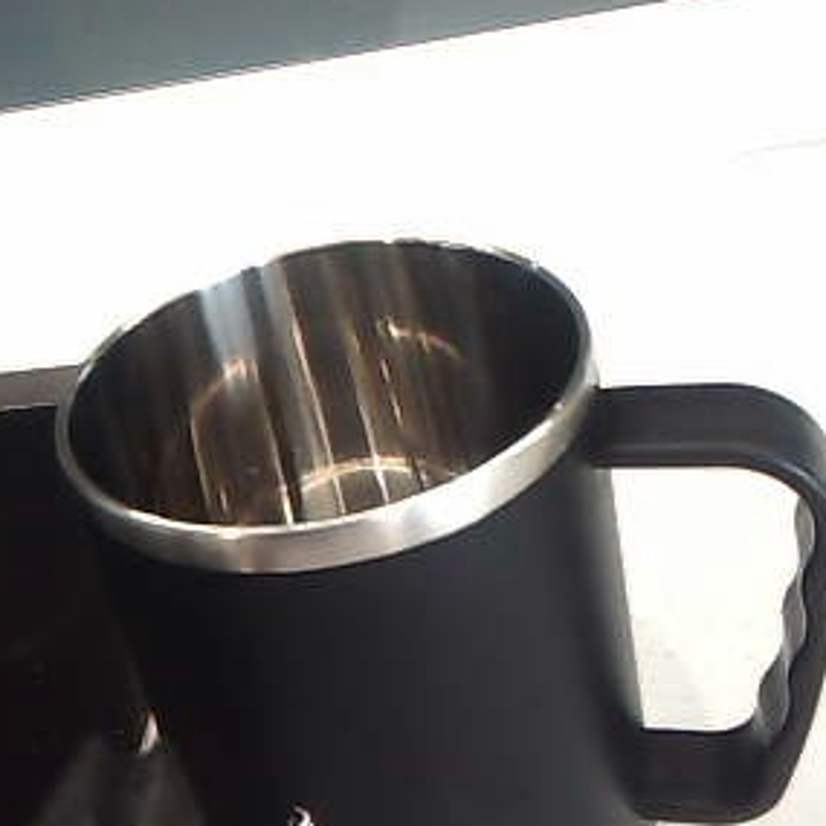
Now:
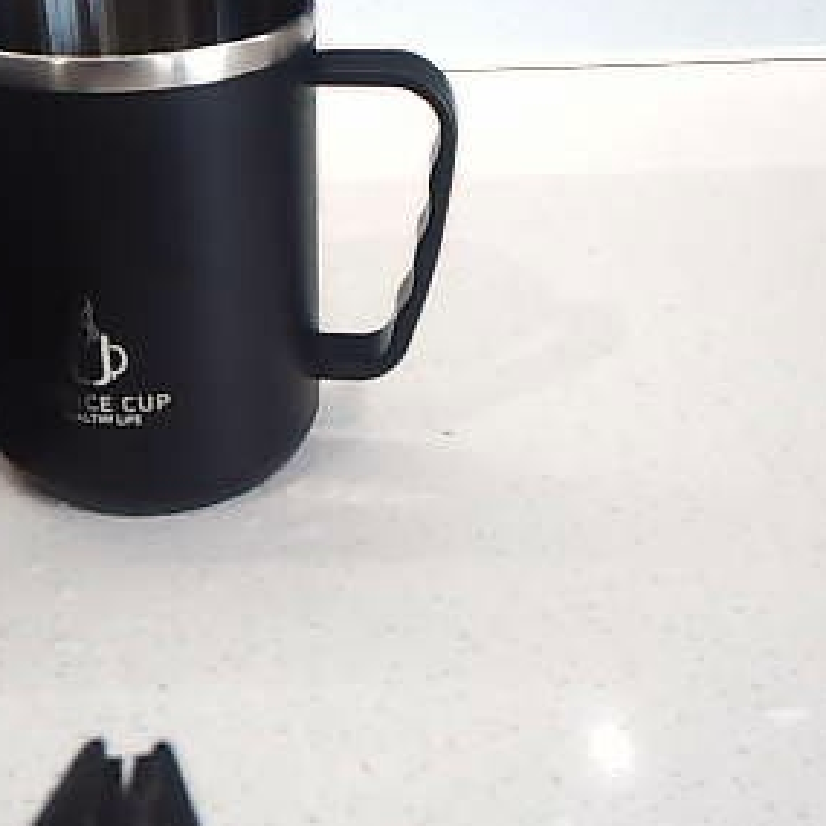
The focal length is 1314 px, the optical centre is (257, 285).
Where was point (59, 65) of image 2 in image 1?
[234, 539]
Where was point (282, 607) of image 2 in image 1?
out of view
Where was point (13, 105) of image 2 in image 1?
[178, 582]
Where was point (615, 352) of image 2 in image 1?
out of view
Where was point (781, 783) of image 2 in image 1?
out of view
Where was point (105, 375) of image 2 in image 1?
out of view
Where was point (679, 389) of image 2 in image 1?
out of view
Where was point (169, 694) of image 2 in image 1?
out of view
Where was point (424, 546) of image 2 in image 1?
out of view
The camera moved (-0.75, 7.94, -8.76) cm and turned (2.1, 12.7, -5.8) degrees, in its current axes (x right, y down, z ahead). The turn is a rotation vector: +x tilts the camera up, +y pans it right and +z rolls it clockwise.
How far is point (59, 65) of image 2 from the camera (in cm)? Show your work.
Match in image 1: (234, 539)
Lens distortion: small
With the camera's turn undone = (234, 539) rotated by (-2.1, -12.7, 5.8) degrees = (-94, 579)
Shift in y = 579 − 65 = 514 px
Pixels from centre = 579 − 285 = 294 px
Depth = (focal length × move down − pixels from centre × move ahead) ÷ shift = (1314 × 7.94 − 294 × (-8.76)) ÷ 514 = (10433.16 − (-2575.44)) ÷ 514 = 13008.6 ÷ 514 = 25.3 cm
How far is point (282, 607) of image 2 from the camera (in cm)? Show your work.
Match in image 1: out of view, so can't triangulate
Depth by eye ≈ 27.2 cm
